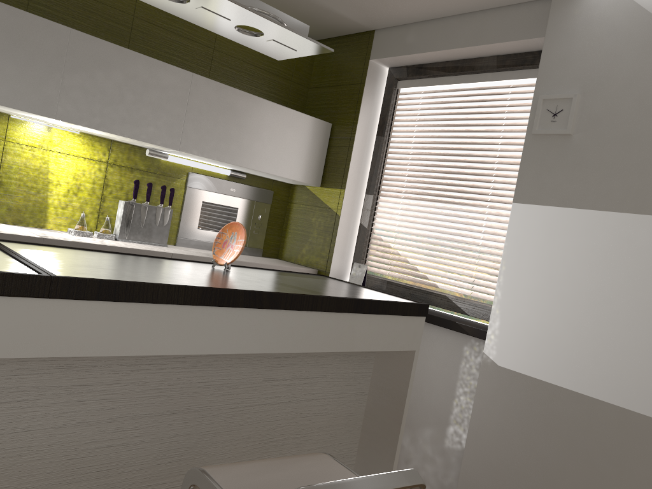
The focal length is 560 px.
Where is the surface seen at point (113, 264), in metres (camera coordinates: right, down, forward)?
(-0.66, 0.06, 1.75)

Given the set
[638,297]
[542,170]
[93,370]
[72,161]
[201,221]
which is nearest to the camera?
[93,370]

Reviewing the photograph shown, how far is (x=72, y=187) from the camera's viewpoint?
3.06 m

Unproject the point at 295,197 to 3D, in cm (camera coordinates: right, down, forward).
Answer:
(-22, -34, 401)

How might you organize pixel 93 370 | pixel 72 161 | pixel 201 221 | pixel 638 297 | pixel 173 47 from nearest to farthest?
pixel 93 370
pixel 638 297
pixel 72 161
pixel 173 47
pixel 201 221

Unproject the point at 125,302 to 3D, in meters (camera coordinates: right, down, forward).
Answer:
(-0.51, 0.15, 1.44)

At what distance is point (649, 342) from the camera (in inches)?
85.6

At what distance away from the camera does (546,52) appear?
8.61ft

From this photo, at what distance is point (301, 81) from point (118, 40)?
131cm

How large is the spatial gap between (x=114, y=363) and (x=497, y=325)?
173 cm

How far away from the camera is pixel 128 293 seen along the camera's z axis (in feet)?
4.74

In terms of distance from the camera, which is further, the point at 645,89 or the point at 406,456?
the point at 406,456

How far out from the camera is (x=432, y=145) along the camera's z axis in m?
12.0

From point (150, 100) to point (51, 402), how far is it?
71.6 inches

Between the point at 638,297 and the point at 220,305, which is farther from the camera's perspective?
the point at 638,297

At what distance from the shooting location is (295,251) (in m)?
3.94

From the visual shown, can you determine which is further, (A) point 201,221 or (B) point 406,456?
(A) point 201,221

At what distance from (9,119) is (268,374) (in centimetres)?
190

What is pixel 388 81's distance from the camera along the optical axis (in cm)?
370

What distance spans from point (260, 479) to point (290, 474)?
9 cm

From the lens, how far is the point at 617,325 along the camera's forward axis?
226cm

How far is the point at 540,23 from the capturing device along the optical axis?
9.15 ft

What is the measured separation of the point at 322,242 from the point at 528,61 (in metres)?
1.64
